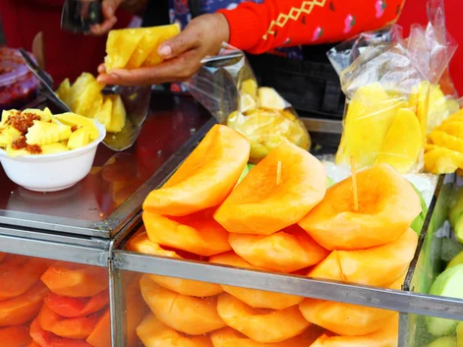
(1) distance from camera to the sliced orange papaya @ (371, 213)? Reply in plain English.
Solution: The estimated depth of the sliced orange papaya @ (371, 213) from the camera is 1.10 metres.
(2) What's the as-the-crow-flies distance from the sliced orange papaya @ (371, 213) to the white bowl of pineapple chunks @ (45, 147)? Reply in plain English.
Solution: The distance from the sliced orange papaya @ (371, 213) to the white bowl of pineapple chunks @ (45, 147) is 0.39 metres.
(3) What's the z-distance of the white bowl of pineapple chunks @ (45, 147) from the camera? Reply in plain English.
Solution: The distance from the camera to the white bowl of pineapple chunks @ (45, 147) comes out to 1.21 metres.
